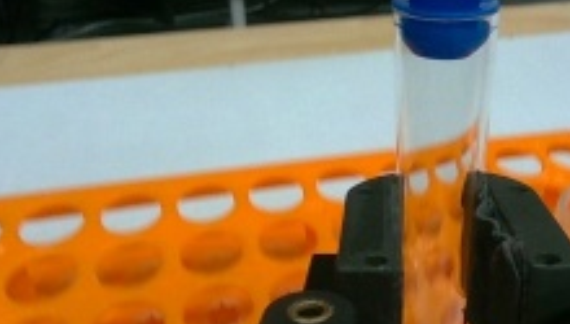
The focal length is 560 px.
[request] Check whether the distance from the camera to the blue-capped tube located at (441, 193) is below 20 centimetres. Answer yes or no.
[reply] Yes.
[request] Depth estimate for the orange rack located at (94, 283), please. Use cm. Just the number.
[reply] 16.3
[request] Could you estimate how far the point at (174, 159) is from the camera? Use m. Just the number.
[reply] 0.287
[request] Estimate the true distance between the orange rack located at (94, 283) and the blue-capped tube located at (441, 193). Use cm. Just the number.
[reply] 11.9
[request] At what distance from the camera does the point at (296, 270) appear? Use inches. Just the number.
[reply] 6.4
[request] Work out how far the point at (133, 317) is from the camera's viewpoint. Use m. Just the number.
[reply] 0.156
